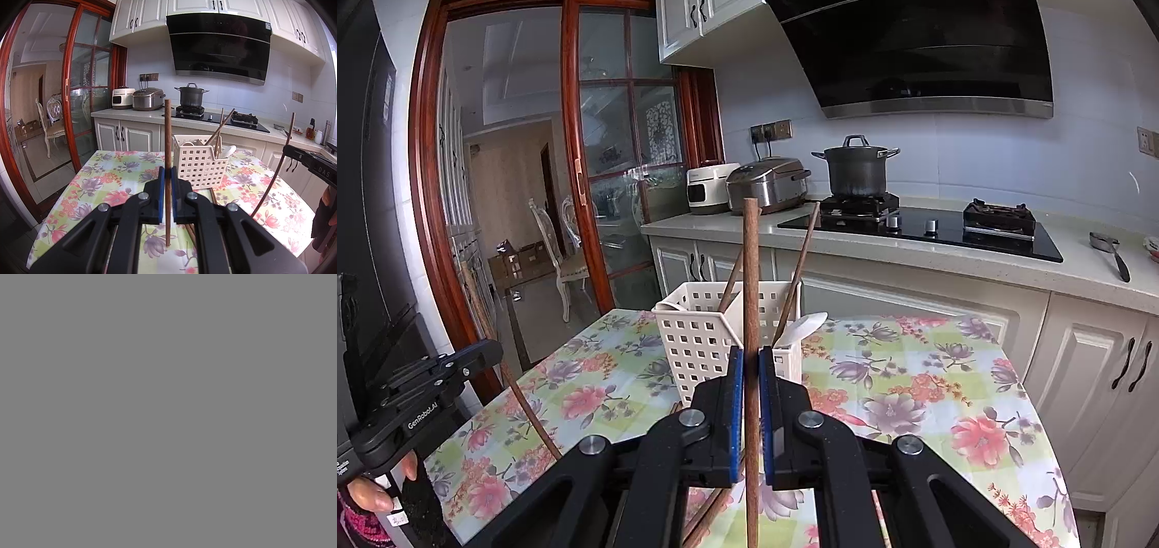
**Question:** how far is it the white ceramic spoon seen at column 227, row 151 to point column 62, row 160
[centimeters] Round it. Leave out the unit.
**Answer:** 244

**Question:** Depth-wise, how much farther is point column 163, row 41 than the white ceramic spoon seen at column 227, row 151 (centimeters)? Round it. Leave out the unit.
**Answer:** 87

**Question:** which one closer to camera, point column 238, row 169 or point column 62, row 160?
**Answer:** point column 238, row 169

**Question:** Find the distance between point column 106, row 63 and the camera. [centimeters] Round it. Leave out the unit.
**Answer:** 133

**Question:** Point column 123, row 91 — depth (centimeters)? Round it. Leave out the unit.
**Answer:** 122

